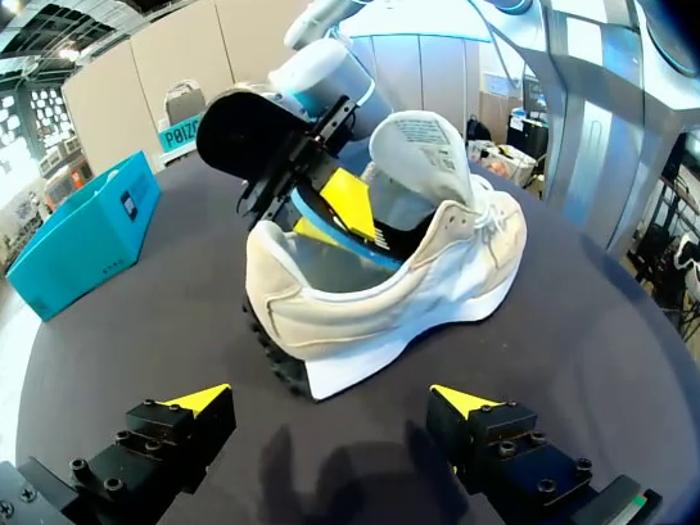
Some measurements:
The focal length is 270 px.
Farther one, the point at x=429, y=464 or the point at x=385, y=361?
Answer: The point at x=385, y=361.
Report the point-to-point distance between the shoe at x=398, y=288 and the point at x=305, y=485. No need to be exact.
Answer: 144 millimeters.
Find the real distance, not the image one, between the point at x=203, y=254 and the point at x=451, y=111. No need to be exact.
Answer: 2797 millimeters.
Which one is closer up, the shoe at x=398, y=288 or the point at x=203, y=254?
Answer: The shoe at x=398, y=288.
